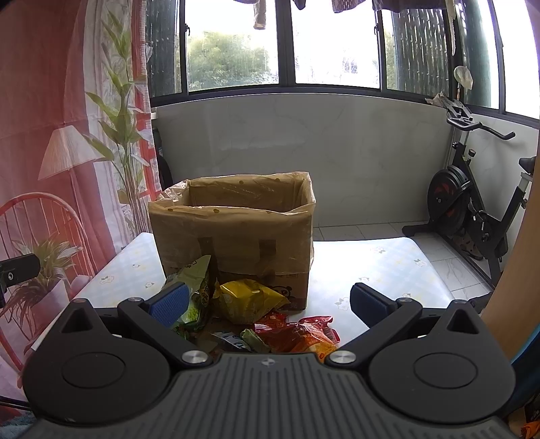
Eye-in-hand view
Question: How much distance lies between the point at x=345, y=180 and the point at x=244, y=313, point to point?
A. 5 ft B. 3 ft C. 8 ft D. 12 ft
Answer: A.

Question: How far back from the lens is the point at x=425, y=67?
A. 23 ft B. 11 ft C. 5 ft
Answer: C.

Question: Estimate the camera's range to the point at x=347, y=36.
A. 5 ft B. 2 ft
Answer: A.

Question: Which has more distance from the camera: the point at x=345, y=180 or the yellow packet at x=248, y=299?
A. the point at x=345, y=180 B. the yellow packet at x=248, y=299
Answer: A.

